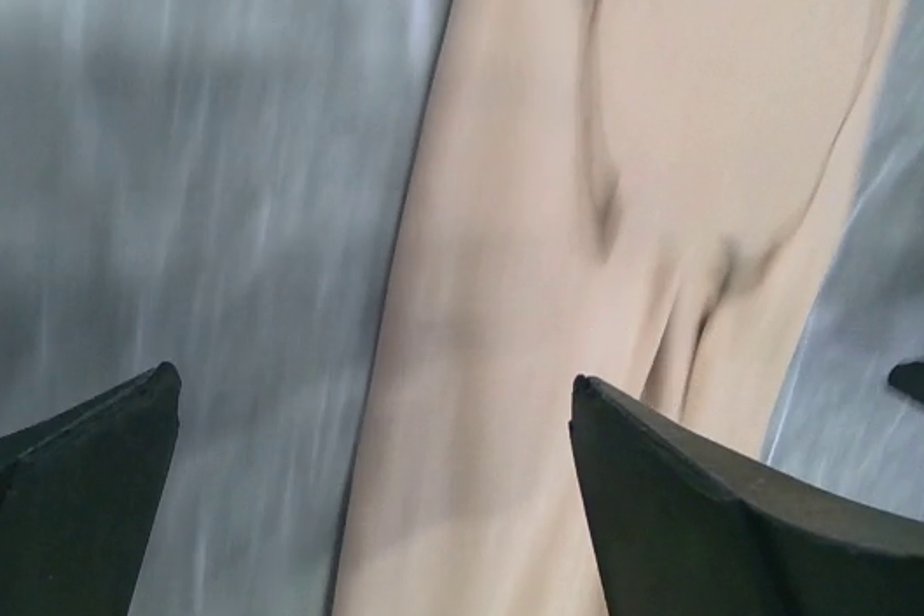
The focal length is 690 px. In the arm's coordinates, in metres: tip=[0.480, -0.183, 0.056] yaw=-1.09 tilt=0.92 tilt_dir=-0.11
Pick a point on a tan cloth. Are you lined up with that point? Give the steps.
Tan cloth: at (668, 49)
Spot straight below the gripper: (293, 353)
Error right in the image ≈ 0.146 m
Error up in the image ≈ 0.093 m
Image right, in the arm's axes = (cos(yaw), sin(yaw)) = (cos(-1.09), sin(-1.09)) = (0.462, -0.887)
Image up, in the arm's axes = (-sin(yaw), cos(yaw)) = (0.887, 0.462)
Move = error right * image right + error up * image up = 0.146 * (0.462, -0.887) + 0.093 * (0.887, 0.462) = (0.150, -0.087) m
Goal = tip + move = (0.480, -0.183) + (0.150, -0.087) = (0.630, -0.270) m
Length of the move = sqrt(0.150^2 + (-0.087)^2) = 0.173 m
Lined up (within 0.02 m)? 0.173 >= 0.02, so no
